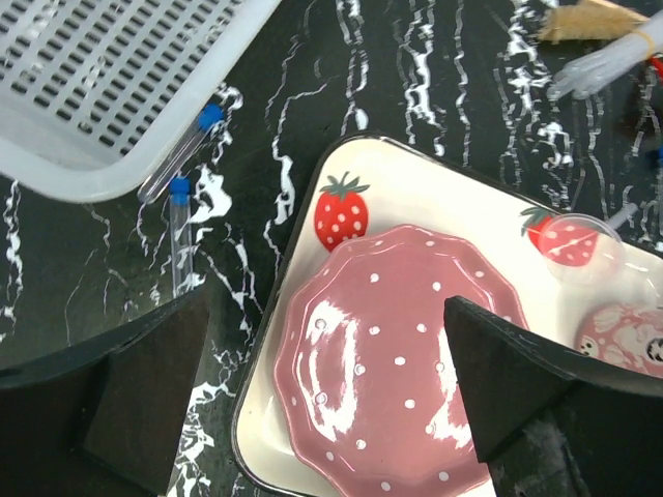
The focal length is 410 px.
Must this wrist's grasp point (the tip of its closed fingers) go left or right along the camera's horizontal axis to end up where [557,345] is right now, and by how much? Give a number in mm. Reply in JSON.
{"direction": "right", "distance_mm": 57}

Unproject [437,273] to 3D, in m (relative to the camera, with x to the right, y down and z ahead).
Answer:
(0.080, 0.016, 0.308)

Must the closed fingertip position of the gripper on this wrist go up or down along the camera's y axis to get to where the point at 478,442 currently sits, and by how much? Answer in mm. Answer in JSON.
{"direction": "down", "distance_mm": 36}

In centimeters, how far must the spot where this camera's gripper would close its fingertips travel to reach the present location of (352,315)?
14.4

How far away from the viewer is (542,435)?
8.3 centimetres

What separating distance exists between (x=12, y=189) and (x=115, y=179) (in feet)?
0.462

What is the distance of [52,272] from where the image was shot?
264 mm

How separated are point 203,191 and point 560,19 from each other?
1.132 ft

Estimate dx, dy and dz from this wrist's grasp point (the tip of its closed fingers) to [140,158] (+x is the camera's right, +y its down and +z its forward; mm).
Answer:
(-88, -63, 38)

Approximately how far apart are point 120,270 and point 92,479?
0.727ft

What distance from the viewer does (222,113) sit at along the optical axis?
11.81 inches

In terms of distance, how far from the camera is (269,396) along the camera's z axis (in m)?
0.272

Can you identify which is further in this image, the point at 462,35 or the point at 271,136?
the point at 462,35

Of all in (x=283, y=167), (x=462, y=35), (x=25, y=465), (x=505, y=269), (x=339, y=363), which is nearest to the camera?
(x=25, y=465)

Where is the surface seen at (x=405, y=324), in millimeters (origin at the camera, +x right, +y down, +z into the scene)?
(54, 53, 298)

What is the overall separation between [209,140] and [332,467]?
0.804 ft

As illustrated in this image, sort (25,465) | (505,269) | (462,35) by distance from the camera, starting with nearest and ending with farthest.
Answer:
1. (25,465)
2. (505,269)
3. (462,35)

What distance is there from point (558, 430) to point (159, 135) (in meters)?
0.192

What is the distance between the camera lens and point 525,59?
1.200 ft

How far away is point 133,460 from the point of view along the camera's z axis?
9.2cm

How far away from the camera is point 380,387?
289mm

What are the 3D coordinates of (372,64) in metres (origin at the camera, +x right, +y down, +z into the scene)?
(0.033, -0.155, 0.331)

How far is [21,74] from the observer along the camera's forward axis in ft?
0.886

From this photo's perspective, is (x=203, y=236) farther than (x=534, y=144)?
No

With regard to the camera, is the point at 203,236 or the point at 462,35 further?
the point at 462,35

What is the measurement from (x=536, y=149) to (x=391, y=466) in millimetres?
290

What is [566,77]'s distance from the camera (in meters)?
0.349
